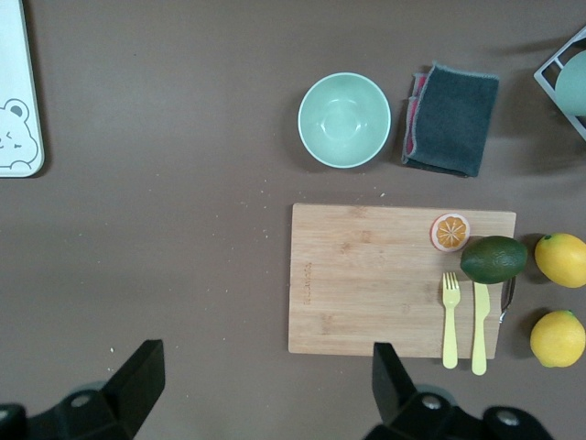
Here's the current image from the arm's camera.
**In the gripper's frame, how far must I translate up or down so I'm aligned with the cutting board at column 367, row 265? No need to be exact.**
49 mm down

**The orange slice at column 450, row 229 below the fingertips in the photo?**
Nope

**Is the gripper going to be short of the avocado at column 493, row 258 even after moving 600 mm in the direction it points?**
Nope

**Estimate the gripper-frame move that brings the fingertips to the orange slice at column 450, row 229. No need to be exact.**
241 mm right; 7 mm up; 352 mm forward

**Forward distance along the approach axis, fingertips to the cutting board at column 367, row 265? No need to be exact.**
About 366 mm

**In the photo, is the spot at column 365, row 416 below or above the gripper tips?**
Below

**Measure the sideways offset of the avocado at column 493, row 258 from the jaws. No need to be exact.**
276 mm right

